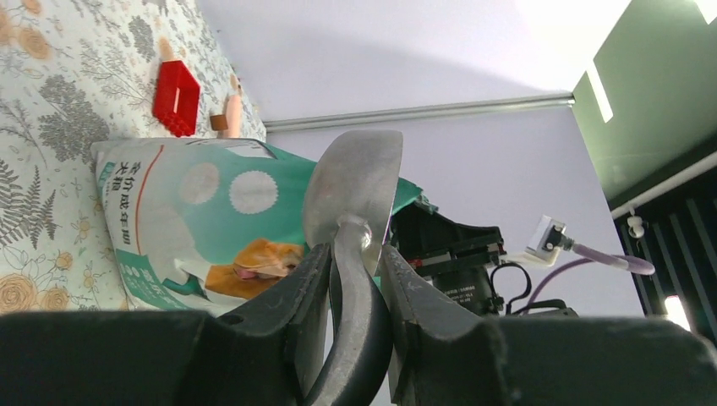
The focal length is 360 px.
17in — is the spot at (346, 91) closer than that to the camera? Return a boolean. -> False
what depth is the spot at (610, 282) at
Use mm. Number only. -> 911
